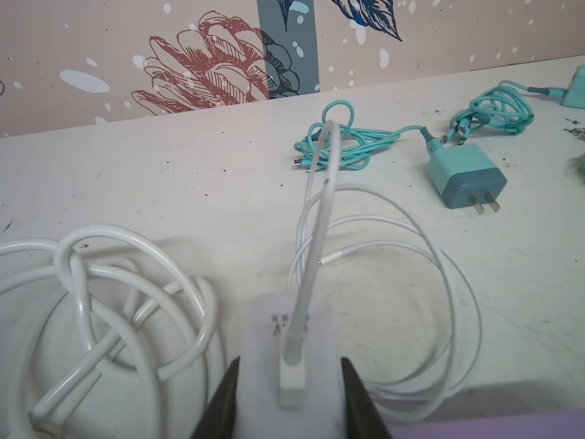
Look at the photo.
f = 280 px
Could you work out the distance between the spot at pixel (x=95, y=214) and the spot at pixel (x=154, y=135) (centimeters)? Around 15.2cm.
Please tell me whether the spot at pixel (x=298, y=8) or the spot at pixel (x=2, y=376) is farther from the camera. The spot at pixel (x=298, y=8) is further away.
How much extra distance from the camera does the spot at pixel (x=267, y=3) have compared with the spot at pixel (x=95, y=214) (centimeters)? Depth difference is 14.1cm.
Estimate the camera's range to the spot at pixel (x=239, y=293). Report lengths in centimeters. Maybe 19.5cm.
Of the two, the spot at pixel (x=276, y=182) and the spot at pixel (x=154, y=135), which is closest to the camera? The spot at pixel (x=276, y=182) is nearer.
